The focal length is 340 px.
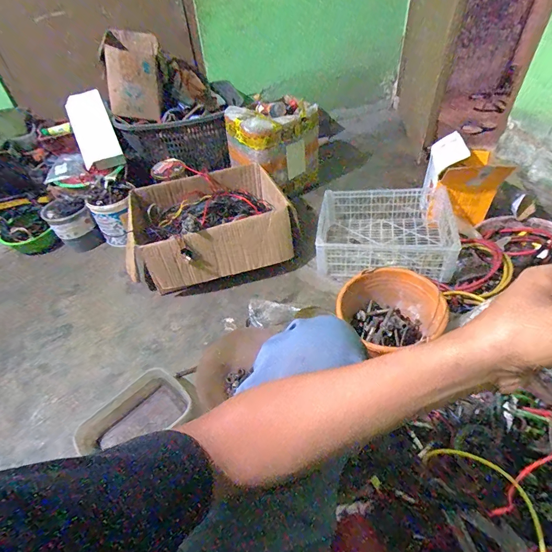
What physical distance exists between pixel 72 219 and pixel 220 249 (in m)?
0.578

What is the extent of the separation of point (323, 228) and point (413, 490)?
2.501 feet

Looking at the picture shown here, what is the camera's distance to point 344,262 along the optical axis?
42.69 inches

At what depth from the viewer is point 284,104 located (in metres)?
1.265

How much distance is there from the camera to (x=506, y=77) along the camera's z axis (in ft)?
6.337

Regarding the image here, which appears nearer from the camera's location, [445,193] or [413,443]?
[413,443]

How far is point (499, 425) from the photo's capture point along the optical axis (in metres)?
0.686

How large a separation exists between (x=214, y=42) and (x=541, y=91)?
1.257m

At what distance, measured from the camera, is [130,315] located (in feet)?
3.526

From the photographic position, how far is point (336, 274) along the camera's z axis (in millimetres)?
1103

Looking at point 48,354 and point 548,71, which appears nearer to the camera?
point 48,354

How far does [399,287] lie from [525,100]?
0.984m

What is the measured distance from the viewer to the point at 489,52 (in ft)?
6.230

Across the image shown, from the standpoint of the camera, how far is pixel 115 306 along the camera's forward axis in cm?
109.3

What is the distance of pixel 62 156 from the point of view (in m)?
1.187

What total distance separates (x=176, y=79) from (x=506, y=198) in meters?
1.215

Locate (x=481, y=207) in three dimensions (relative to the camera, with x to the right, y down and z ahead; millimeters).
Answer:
(687, -228, 1131)

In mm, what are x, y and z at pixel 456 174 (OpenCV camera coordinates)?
(583, -328, 1090)

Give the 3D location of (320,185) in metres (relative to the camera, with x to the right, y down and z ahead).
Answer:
(0.202, -0.408, 1.528)

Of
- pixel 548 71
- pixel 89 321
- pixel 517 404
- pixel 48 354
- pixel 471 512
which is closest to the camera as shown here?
pixel 471 512

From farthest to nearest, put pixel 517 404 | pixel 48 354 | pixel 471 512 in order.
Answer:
1. pixel 48 354
2. pixel 517 404
3. pixel 471 512

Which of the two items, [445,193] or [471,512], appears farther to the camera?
[445,193]

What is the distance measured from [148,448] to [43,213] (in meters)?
1.175
